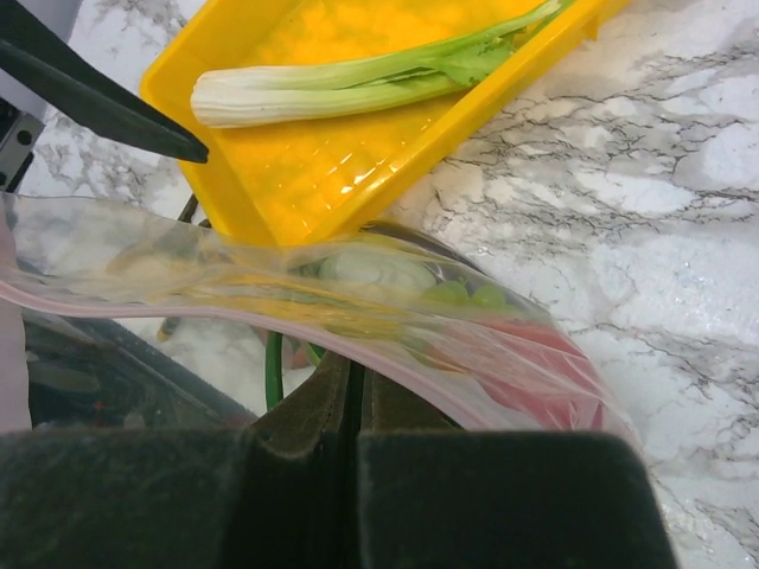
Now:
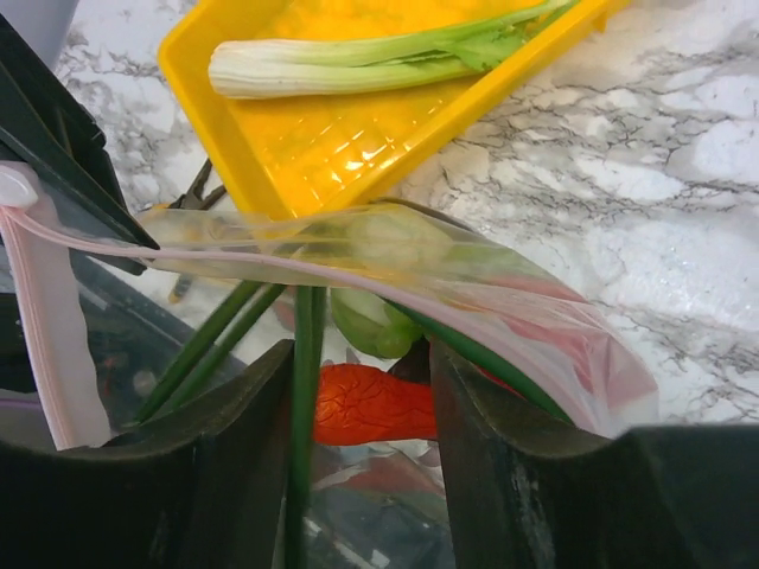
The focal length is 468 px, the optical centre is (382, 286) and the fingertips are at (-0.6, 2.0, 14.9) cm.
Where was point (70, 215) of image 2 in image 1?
out of view
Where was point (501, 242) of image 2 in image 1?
[499, 266]
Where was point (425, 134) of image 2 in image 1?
[411, 154]
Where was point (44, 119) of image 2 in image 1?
out of view
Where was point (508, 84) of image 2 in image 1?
[496, 98]
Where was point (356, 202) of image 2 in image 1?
[343, 229]
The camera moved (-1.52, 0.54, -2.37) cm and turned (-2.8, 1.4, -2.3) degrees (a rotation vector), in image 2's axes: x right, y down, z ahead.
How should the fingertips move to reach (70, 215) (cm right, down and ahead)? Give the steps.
In image 1: out of view, so can't triangulate
Estimated depth ≈ 14.0 cm
Right of the camera ≈ -9.5 cm
Down from the camera ≈ -2.2 cm
From the fingertips = (right, down, depth) − fingertips = (-9.5, -2.2, 14.0) − (-0.6, 2.0, 14.9) = (-8.9, -4.2, -0.9) cm
Between the fingers? no
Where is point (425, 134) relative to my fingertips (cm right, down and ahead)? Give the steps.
In image 1: (411, 154)
Lens distortion: small
Without the rotation = (411, 154) rotated by (2.8, -1.4, 2.3) degrees = (406, 130)
Disparity in x = 406 − 425 = -19 px
Pixels from centre = 406 − 382 = 24 px
Depth = (focal length × move right − pixels from centre × move ahead) / disparity = (468 × (-1.52) − 24 × (-2.37)) / (-19) = (-711.36 − (-56.88)) / (-19) = -654.48 / (-19) = 34.4 cm
Right of the camera = (x − centre x) × depth / focal length = (425 − 382) × 34.4 / 468 = 3.2 cm
Down from the camera = (y − centre y) × depth / focal length = (134 − 286) × 34.4 / 468 = -11.2 cm
From the fingertips = (right, down, depth) − fingertips = (3.2, -11.2, 34.4) − (-0.6, 2.0, 14.9) = (3.8, -13.2, 19.5) cm
Between the fingers? no
